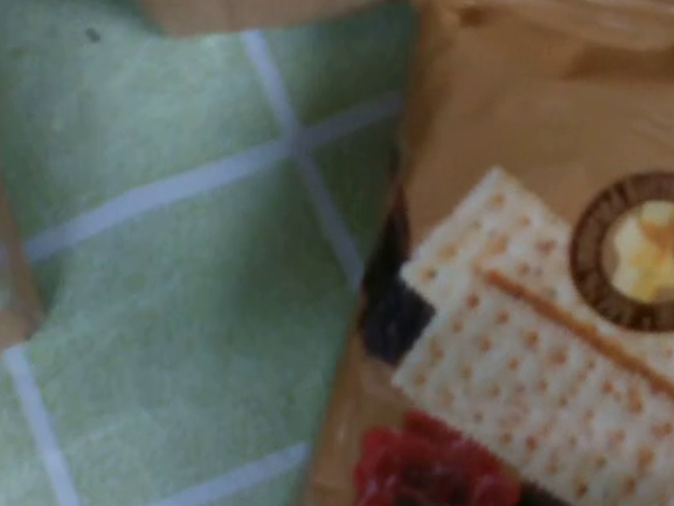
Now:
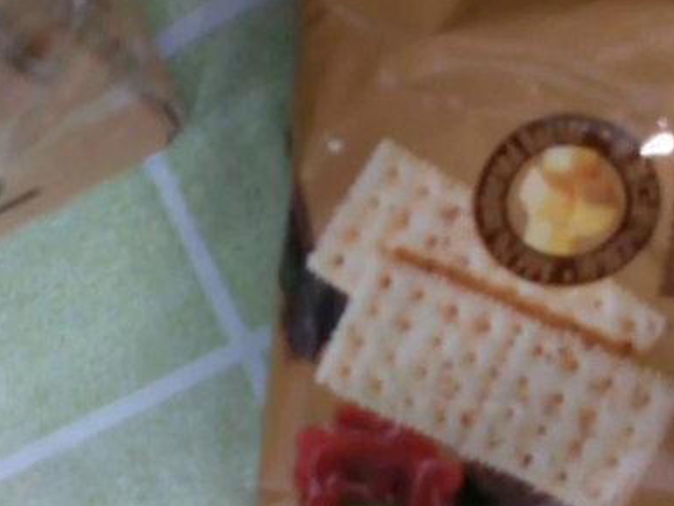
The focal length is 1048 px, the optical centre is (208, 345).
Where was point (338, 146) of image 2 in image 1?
moved
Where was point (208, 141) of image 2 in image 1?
[66, 341]
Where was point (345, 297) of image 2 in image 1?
moved
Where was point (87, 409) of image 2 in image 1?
out of view
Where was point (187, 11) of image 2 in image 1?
[60, 218]
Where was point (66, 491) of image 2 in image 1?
out of view
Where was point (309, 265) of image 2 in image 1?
moved
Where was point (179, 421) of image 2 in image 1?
out of view
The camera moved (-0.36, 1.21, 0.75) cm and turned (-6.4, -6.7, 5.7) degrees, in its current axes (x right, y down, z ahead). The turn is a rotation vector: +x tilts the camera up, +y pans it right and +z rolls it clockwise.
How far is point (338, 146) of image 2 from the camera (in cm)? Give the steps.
In image 1: it moved, so can't triangulate
Depth ≈ 13.4 cm
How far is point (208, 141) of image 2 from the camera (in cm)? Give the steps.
In image 1: (66, 341)
Lens distortion: small
Without the rotation = (66, 341) rotated by (6.4, 6.7, -5.7) degrees = (183, 232)
Parallax in y = 232 − 141 = 91 px
Pixels from centre = 232 − 345 = -113 px
Depth = (focal length × move down − pixels from centre × move ahead) ÷ parallax = (1048 × 1.21 − (-113) × 0.75) ÷ 91 = (1268.08 − (-84.75)) ÷ 91 = 1352.83 ÷ 91 = 14.9 cm
